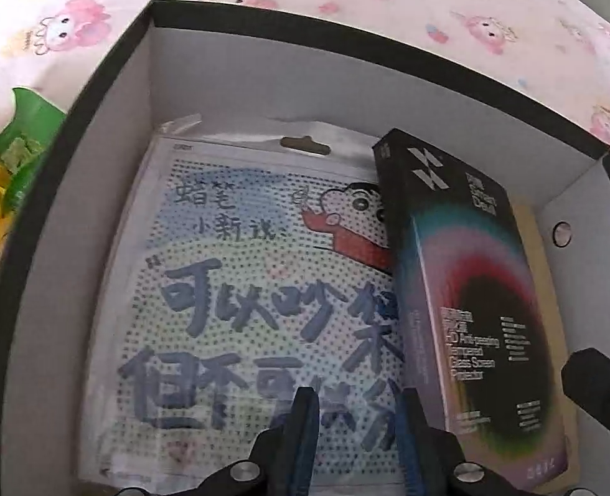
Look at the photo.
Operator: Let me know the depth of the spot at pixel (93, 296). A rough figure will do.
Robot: About 14 cm
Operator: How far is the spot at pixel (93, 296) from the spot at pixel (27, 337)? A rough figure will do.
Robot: About 6 cm
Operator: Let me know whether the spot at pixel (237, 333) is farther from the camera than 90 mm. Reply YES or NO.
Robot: YES
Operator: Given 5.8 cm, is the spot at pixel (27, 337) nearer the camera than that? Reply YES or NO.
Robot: NO
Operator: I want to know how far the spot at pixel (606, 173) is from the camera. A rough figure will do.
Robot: About 20 cm
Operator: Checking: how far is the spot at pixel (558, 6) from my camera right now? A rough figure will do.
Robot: About 44 cm
